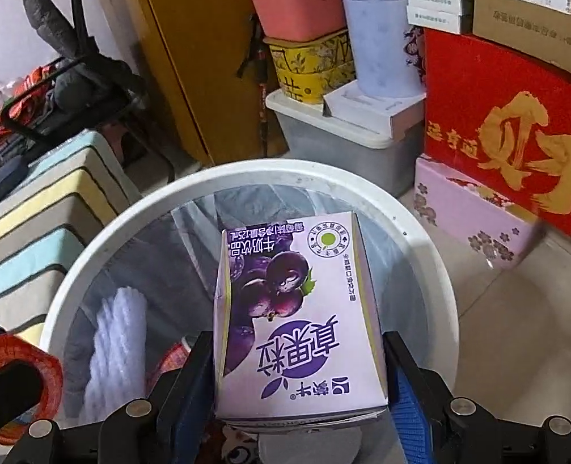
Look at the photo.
Query: From where this photo was taken, how far away is the spot at pixel <389, 367>?
Result: ~94 mm
Query: the depth at the spot at pixel <509, 188>?
Result: ~588 mm
Query: Find the distance between the spot at pixel <413, 455> and the camera.
Result: ~68 mm
Query: Can you tell if the spot at pixel <341, 208> is more than 400 mm away from the camera? (yes/no)
Result: no
Query: Is the distance from the camera to the spot at pixel <199, 305> greater than the distance to the spot at pixel <210, 0>? (yes/no)
Result: no
Query: Not the pixel distance, the real one: how far is the spot at pixel <261, 406> from the spot at pixel <389, 367>?
Result: ~39 mm
